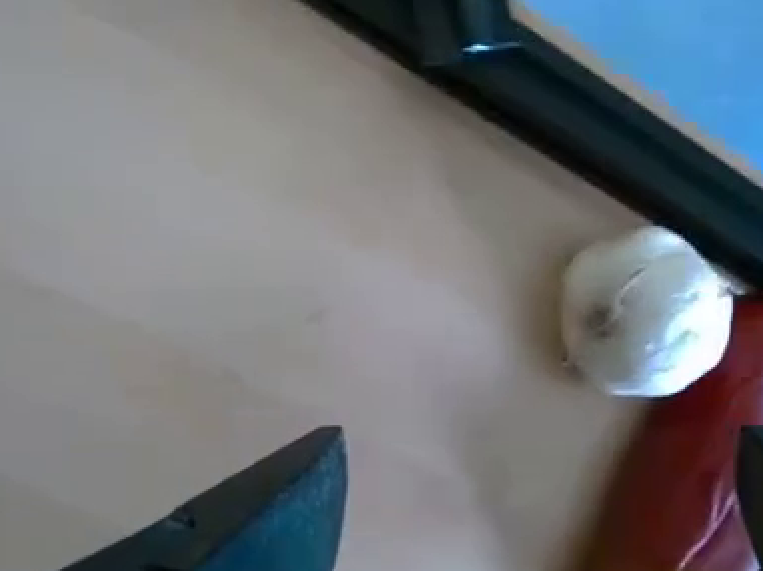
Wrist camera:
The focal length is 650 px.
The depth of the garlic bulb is 16.7 centimeters.
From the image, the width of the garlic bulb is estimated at 4.5 centimeters.
